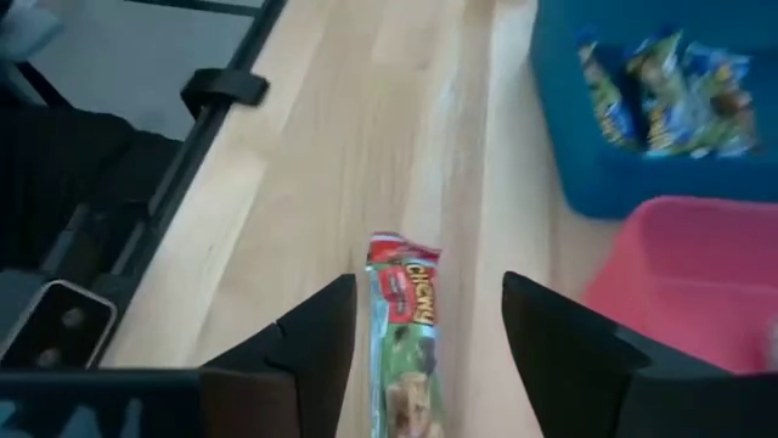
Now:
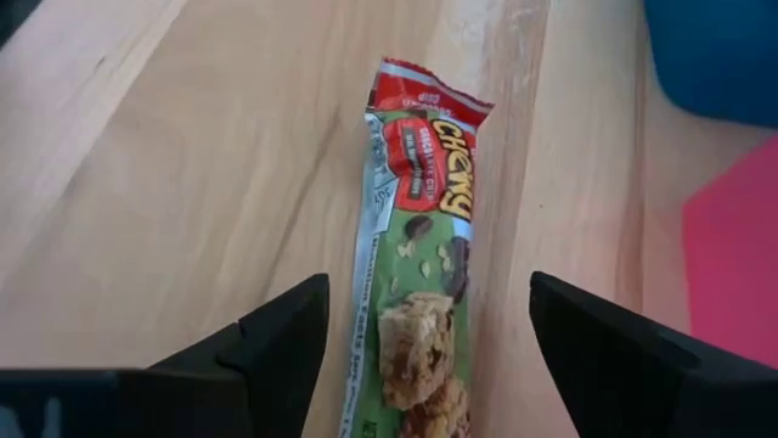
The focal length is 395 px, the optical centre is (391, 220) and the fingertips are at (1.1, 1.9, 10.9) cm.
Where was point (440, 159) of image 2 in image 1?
[411, 291]
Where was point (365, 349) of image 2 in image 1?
[379, 411]
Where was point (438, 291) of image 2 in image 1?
[416, 370]
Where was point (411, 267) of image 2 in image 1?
[400, 357]
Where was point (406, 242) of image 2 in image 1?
[396, 343]
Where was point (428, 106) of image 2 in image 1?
[403, 253]
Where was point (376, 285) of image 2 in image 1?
[382, 371]
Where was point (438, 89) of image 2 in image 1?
[408, 243]
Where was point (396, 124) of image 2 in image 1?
[384, 272]
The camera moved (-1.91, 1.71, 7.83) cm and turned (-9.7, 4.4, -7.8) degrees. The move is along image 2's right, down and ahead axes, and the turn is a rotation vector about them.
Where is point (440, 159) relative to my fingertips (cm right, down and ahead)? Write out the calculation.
Same point in image 1: (411, 291)
Lens distortion: small
Corrected for the turn = (411, 291) rotated by (9.7, -4.4, 7.8) degrees = (375, 224)
Disparity in x = 375 - 440 = -65 px
Pixels from centre = 375 - 391 = -16 px
Depth = (focal length · move right - pixels from centre · move ahead) / disparity = (395 · (-1.91) - (-16) · 7.83) / (-65) = (-754.45 - (-125.28)) / (-65) = -629.17 / (-65) = 9.7 cm
Right of the camera = (x - centre x) · depth / focal length = (440 - 391) · 9.7 / 395 = 1.2 cm
Down from the camera = (y - centre y) · depth / focal length = (159 - 220) · 9.7 / 395 = -1.5 cm
From the fingertips = (right, down, depth) - fingertips = (1.2, -1.5, 9.7) - (1.1, 1.9, 10.9) = (0.1, -3.4, -1.2) cm
Is that point where the fingertips would close? no
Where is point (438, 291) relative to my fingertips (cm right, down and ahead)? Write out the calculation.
Same point in image 1: (416, 370)
Lens distortion: small
Corrected for the turn = (416, 370) rotated by (9.7, -4.4, 7.8) degrees = (370, 297)
Disparity in x = 370 - 438 = -68 px
Pixels from centre = 370 - 391 = -21 px
Depth = (focal length · move right - pixels from centre · move ahead) / disparity = (395 · (-1.91) - (-21) · 7.83) / (-68) = (-754.45 - (-164.43)) / (-68) = -590.02 / (-68) = 8.7 cm
Right of the camera = (x - centre x) · depth / focal length = (438 - 391) · 8.7 / 395 = 1.0 cm
Down from the camera = (y - centre y) · depth / focal length = (291 - 220) · 8.7 / 395 = 1.6 cm
From the fingertips = (right, down, depth) - fingertips = (1.0, 1.6, 8.7) - (1.1, 1.9, 10.9) = (-0.1, -0.3, -2.2) cm
Is that point where the fingertips would close? maybe
